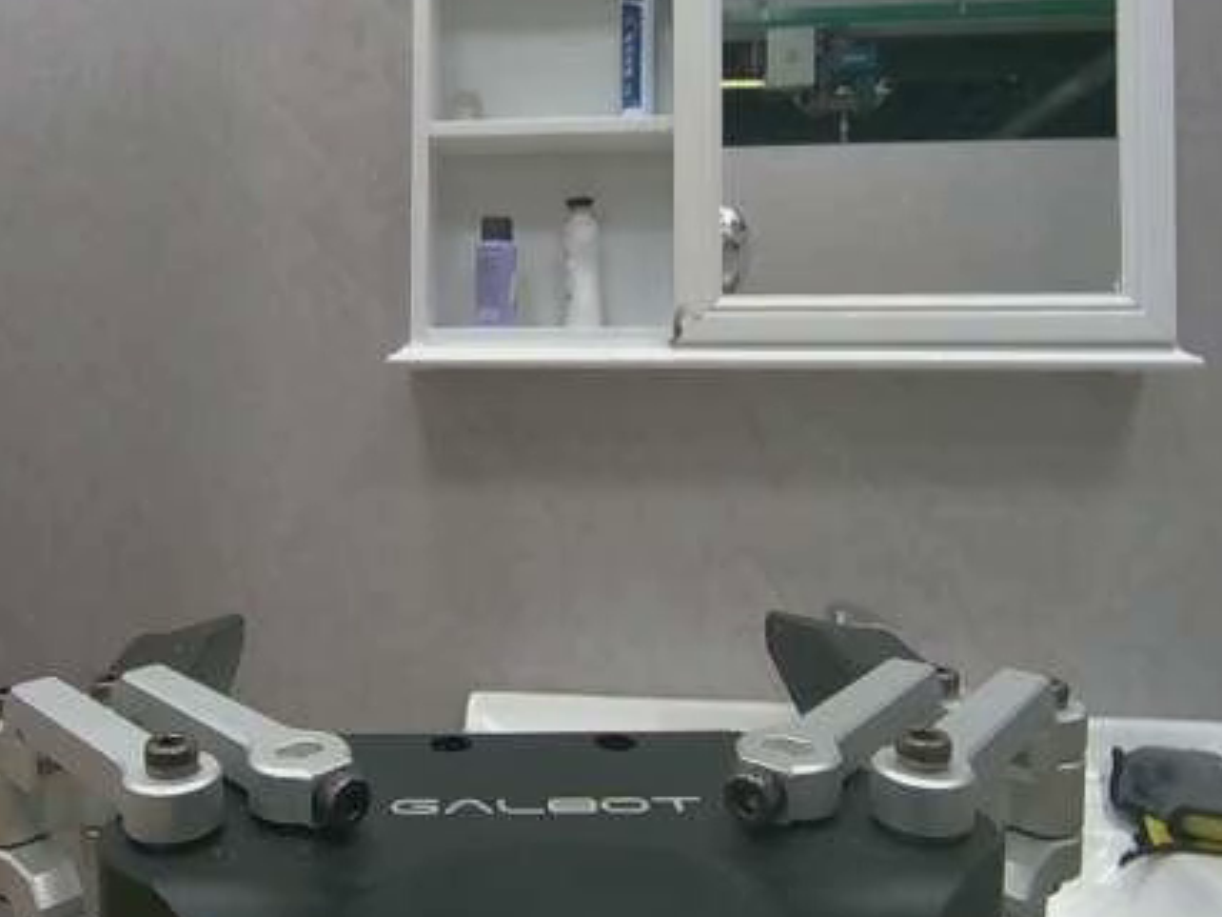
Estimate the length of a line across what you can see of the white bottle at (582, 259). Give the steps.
Actual size ≈ 13.7 cm
Edges: (582, 198), (582, 327)
Apparent size = 327 − 198 = 129 px
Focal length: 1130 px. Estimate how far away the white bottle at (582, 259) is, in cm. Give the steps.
Distance = focal length × actual size ÷ apparent size = 1130 × 13.7 ÷ 129 = 120.0 cm
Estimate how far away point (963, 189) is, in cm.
111.1
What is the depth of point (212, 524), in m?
1.289
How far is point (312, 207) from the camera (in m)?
1.274
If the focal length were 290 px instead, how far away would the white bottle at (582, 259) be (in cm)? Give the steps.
Distance = focal length × actual size ÷ apparent size = 290 × 13.7 ÷ 129 = 30.8 cm
